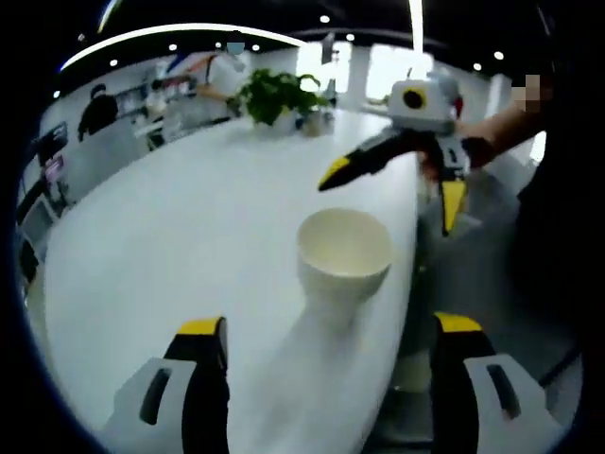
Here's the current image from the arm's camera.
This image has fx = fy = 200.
Q1. Quick one: the spot at pixel (257, 155) nearer the lens than the spot at pixel (442, 122)?
A1. No

Q2. Compare the spot at pixel (363, 69) with the spot at pixel (299, 356): which one is closer to the camera?
A2. The spot at pixel (299, 356)

Q3. What's the z-distance of the spot at pixel (413, 166) from the camera (centimetres)? Round it.
A3. 61 centimetres

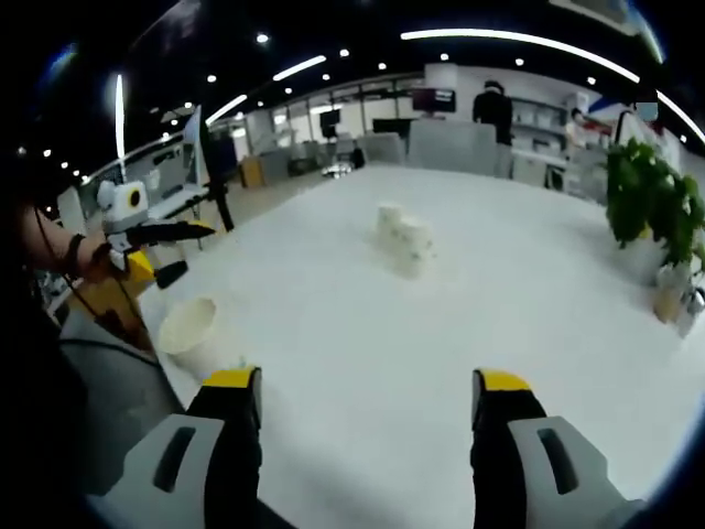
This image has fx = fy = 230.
Q4. Quick one: the spot at pixel (302, 126) nearer the lens than the spot at pixel (361, 396)?
A4. No

Q5. Compare the spot at pixel (538, 362) with the spot at pixel (408, 186): which one is closer to the camera?
A5. The spot at pixel (538, 362)

Q6. What's the z-distance of the spot at pixel (394, 205) from the camera (centimetres)? Round it.
A6. 40 centimetres

